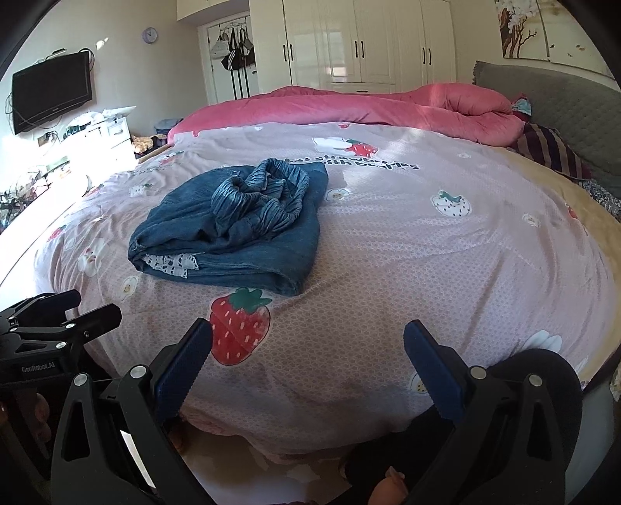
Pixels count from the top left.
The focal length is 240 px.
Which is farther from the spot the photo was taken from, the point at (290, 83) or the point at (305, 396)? the point at (290, 83)
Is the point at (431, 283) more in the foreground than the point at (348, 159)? yes
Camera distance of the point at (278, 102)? 770 mm
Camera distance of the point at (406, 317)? 162 mm
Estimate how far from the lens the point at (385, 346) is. 154 mm
